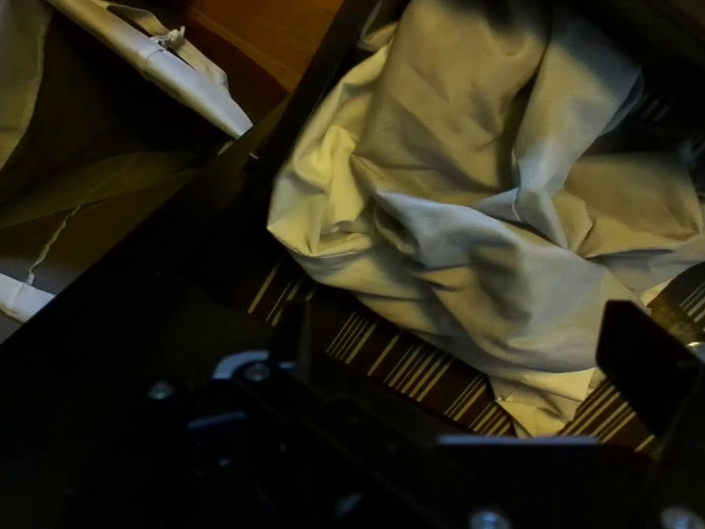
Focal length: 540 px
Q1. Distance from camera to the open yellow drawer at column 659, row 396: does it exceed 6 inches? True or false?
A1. The camera can't see the open yellow drawer from here.

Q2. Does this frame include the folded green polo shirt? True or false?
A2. false

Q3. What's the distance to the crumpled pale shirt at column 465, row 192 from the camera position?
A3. Its depth is about 12.5 inches.

